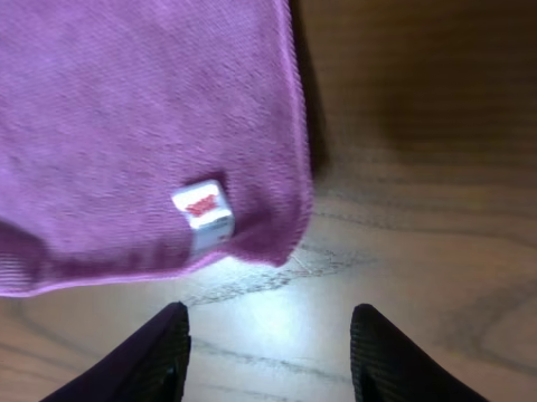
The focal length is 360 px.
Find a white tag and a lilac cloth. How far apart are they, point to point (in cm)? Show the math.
White tag: at (199, 199), depth ≈ 15.8 cm
Lilac cloth: at (95, 102), depth ≈ 16.1 cm
Difference in the image plane ≈ 6.4 cm
Depth difference = 16.1 − 15.8 = 0.3 cm
Straight-line distance = √(difference in the image plane² + depth difference²) = √(6.4² + 0.3²) = 6.4 cm
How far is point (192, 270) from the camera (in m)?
0.170
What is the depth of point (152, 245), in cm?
17.2
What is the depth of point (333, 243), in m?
0.155
